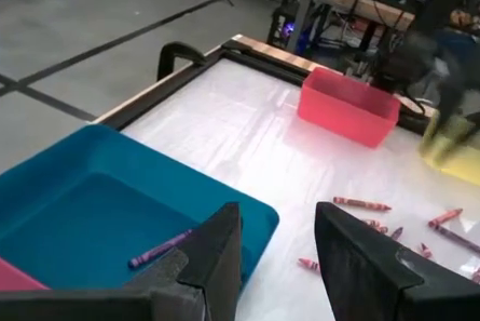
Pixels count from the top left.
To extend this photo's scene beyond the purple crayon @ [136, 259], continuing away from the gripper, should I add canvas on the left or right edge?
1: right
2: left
2
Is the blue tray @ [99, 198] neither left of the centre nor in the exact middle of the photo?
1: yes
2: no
2
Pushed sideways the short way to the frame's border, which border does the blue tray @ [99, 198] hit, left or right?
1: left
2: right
1
